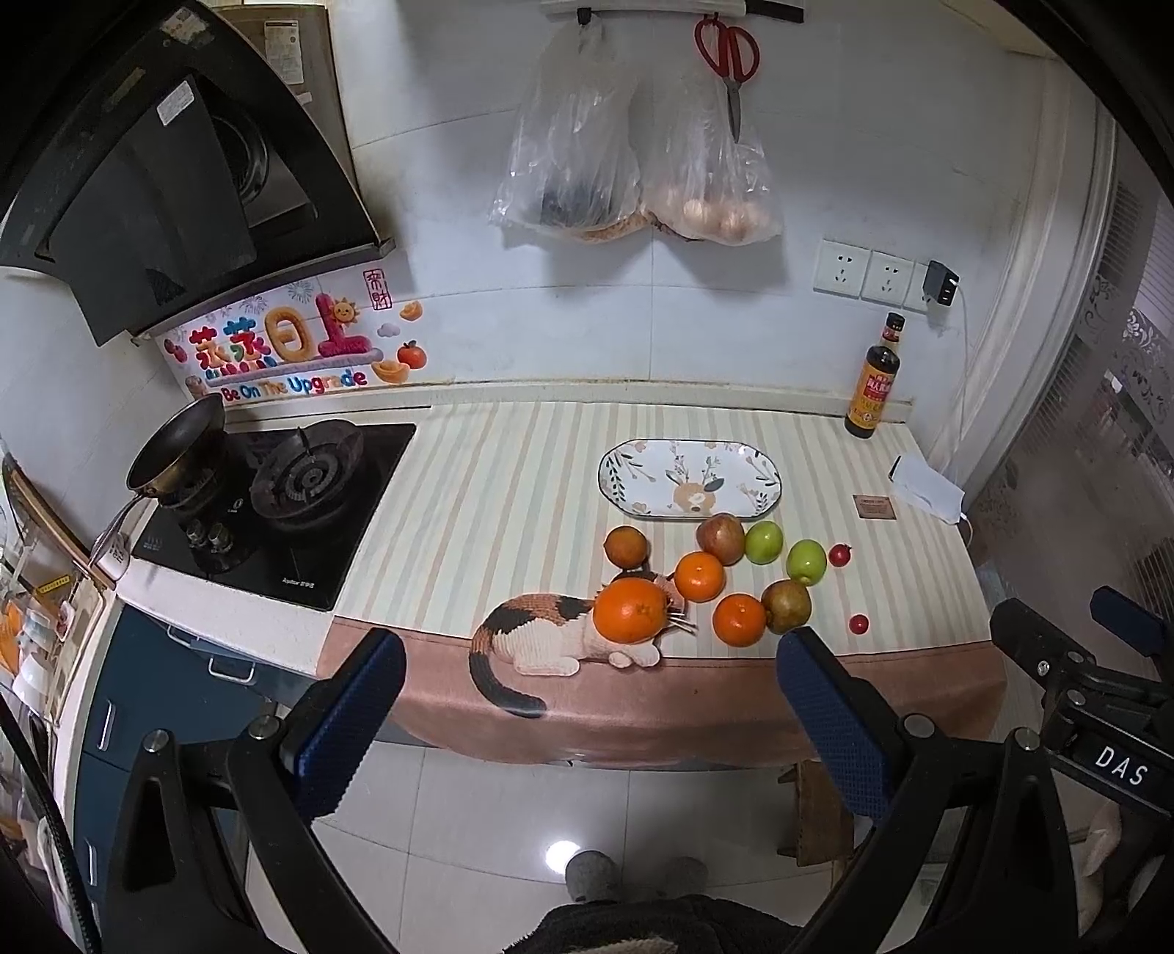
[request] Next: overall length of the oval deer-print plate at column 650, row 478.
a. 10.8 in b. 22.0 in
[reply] a.
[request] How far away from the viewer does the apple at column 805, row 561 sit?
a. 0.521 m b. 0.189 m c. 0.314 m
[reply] a.
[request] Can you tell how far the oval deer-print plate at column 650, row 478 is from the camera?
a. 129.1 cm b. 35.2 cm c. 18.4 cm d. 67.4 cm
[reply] d.
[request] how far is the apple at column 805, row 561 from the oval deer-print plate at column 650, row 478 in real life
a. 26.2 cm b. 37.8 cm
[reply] a.
